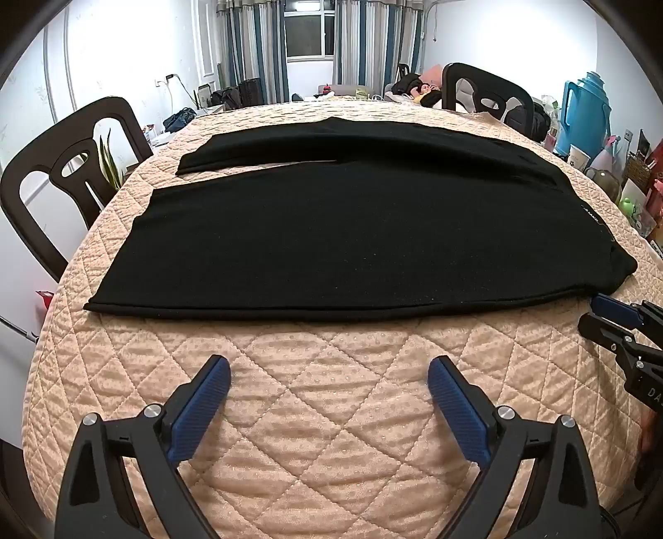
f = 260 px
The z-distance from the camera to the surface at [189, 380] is 4 in.
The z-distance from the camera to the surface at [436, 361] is 4 in.
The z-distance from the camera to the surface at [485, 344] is 5 in.
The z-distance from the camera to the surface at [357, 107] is 18 in.
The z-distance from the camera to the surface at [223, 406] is 4 in.
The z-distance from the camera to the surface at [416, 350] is 5 in.
